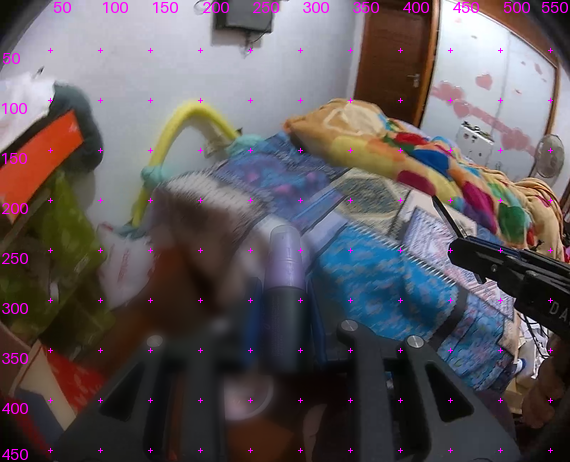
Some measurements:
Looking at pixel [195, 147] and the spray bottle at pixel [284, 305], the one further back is pixel [195, 147].
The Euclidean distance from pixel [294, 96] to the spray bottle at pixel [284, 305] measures 195 centimetres.
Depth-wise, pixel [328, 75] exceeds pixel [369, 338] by 182 centimetres.
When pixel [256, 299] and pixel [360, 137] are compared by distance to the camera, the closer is pixel [256, 299].
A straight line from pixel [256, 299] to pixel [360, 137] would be 70 centimetres long.
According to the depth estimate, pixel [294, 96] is 164 centimetres from the camera.
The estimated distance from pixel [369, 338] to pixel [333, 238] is 31 centimetres.
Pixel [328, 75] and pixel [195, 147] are 174 centimetres apart.
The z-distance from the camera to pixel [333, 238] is 37 centimetres.
